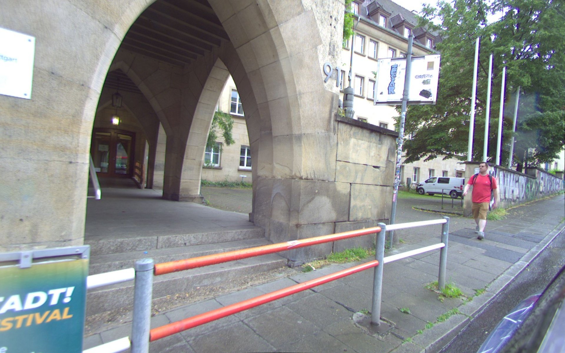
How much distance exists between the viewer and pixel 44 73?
2.25m

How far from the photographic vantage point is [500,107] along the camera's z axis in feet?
49.5

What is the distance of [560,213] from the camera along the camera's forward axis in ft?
36.4

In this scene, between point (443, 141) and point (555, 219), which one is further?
point (443, 141)

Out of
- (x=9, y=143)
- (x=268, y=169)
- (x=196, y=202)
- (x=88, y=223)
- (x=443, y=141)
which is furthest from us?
(x=443, y=141)

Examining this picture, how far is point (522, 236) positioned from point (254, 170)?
6.83 m

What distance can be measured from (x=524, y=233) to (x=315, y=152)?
6.73 m

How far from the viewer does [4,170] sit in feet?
6.93

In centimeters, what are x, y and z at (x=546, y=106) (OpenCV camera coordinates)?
(1391, -333, 1516)

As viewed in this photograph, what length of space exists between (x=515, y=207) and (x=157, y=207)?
1368 cm

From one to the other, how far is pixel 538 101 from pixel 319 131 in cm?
1698

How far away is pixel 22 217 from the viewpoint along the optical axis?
2.18 m

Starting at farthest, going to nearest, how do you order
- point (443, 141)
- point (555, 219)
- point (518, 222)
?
point (443, 141)
point (555, 219)
point (518, 222)

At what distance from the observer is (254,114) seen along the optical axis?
17.5 feet

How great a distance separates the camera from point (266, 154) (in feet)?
15.6

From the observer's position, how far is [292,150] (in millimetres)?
4169

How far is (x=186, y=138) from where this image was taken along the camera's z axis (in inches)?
299

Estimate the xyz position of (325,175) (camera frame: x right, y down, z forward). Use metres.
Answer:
(0.70, 0.04, 4.42)

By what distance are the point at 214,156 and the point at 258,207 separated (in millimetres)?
17453

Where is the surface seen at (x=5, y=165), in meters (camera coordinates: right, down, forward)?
(-1.97, -0.05, 2.11)

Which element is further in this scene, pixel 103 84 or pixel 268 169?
pixel 268 169

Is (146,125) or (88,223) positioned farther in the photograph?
(146,125)

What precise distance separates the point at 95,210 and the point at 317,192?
3.78m
